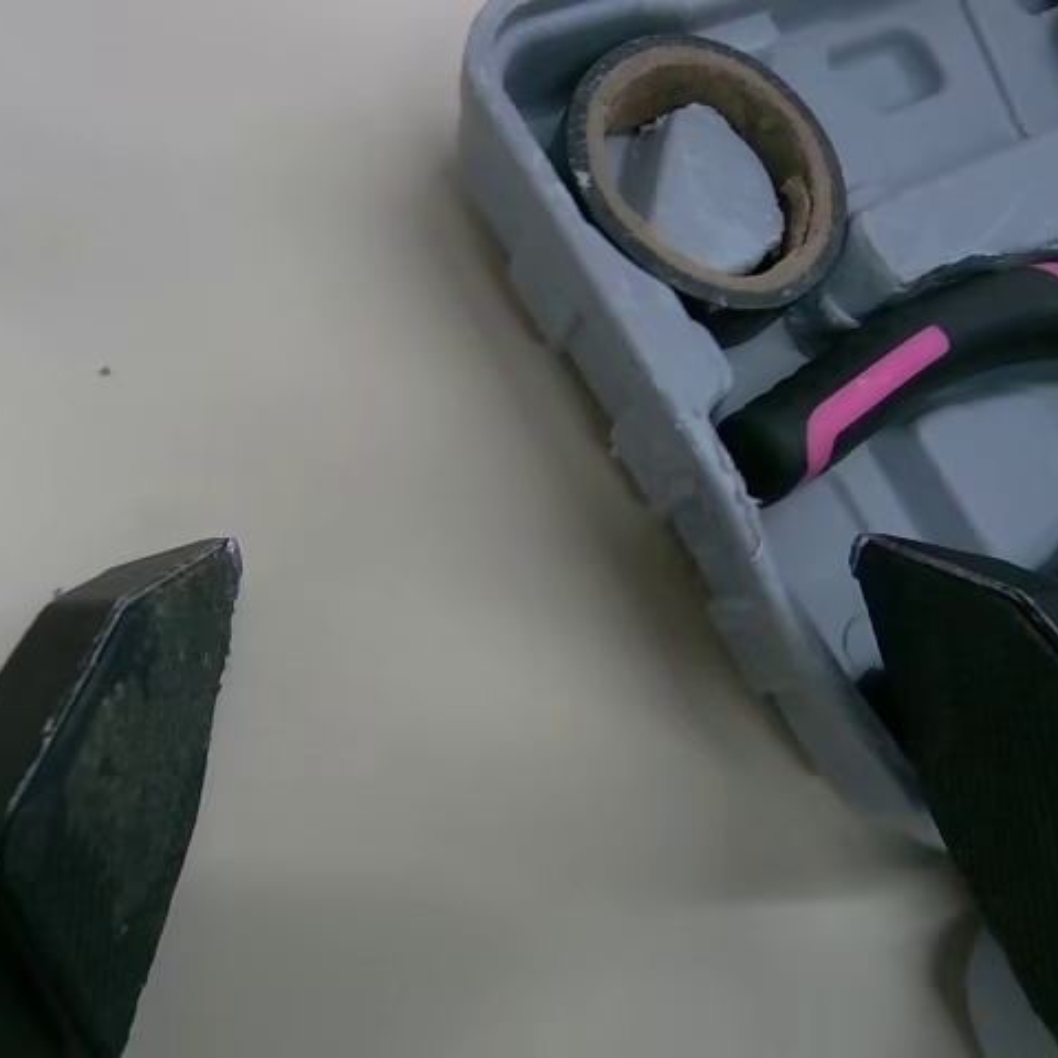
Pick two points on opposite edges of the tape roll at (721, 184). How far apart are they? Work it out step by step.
Physical size ~ 3.9 cm
Edge pixels: (597, 61), (817, 280)
Size in pixels = sqrt((817 - 597)**2 + (280 - 61)**2) = 310 px
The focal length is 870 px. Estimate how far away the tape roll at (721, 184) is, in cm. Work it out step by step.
Distance from the camera = focal length * physical size / size in pixels = 870 * 3.9 / 310 = 10.9 cm
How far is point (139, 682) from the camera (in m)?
0.071
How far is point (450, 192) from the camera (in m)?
0.117
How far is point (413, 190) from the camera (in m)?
0.116
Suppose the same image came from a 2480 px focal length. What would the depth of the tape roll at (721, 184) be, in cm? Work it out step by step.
Distance from the camera = focal length * physical size / size in pixels = 2480 * 3.9 / 310 = 31.2 cm
